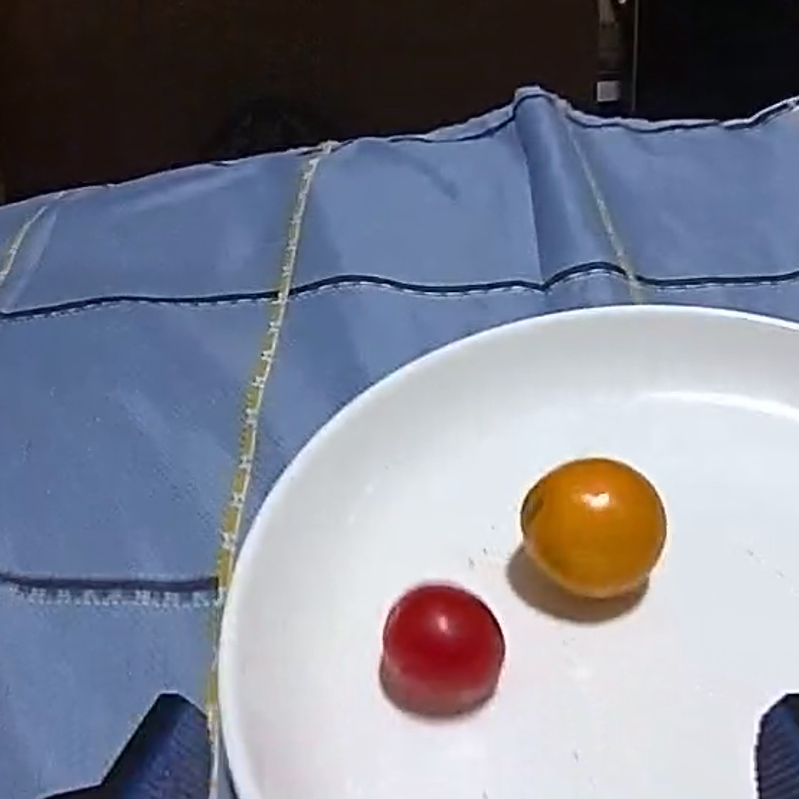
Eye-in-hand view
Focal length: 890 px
<question>In a Cartesian frame with y pointing up over the image, would subtracting the y of the yellow-orange fruit @ (593,523) from the y of the small red tomato @ (439,647) give a positive or negative number? Format: JSON</question>
<answer>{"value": "negative"}</answer>
<question>The arm must reach the yellow-orange fruit @ (593,523), starting from the small red tomato @ (439,647); which direction across the image is that, right or left? Format: JSON</question>
<answer>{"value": "right"}</answer>
<question>After trading the spots of the small red tomato @ (439,647) and the yellow-orange fruit @ (593,523), which way would the small red tomato @ (439,647) have moved in the picture, left or right? Format: JSON</question>
<answer>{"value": "right"}</answer>
